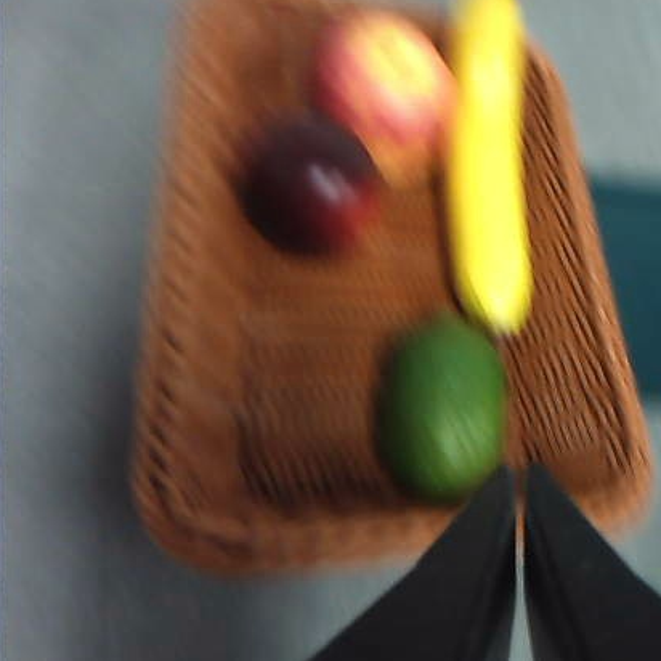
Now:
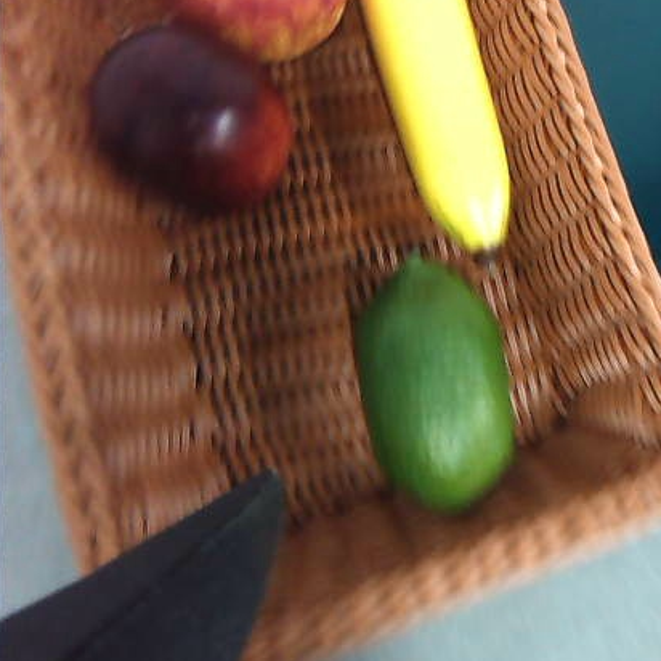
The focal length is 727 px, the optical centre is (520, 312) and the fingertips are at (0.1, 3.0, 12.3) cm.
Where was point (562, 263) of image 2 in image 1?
[554, 356]
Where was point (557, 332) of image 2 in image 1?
[537, 408]
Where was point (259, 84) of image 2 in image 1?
[367, 169]
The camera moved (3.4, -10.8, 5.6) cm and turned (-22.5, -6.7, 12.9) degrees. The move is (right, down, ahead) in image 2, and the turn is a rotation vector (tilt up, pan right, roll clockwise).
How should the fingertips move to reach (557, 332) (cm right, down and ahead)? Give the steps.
In image 1: (537, 408)
Lens distortion: small
Corrected for the turn = (537, 408) rotated by (22.5, 6.7, -12.9) degrees = (613, 103)
Parallax in y = 103 − 332 = -229 px
Pixels from centre = 103 − 312 = -209 px
Depth = (focal length × move down − pixels from centre × move ahead) / parallax = (727 × (-10.8) − (-209) × 5.6) / (-229) = (-7851.6 − (-1170.4)) / (-229) = -6681.2 / (-229) = 29.2 cm
Right of the camera = (x − centre x) × depth / focal length = (557 − 520) × 29.2 / 727 = 1.5 cm
Down from the camera = (y − centre y) × depth / focal length = (332 − 312) × 29.2 / 727 = 0.8 cm
From the fingertips = (right, down, depth) − fingertips = (1.5, 0.8, 29.2) − (0.1, 3.0, 12.3) = (1.4, -2.2, 16.9) cm
Would closing now pinch that exact spot? no
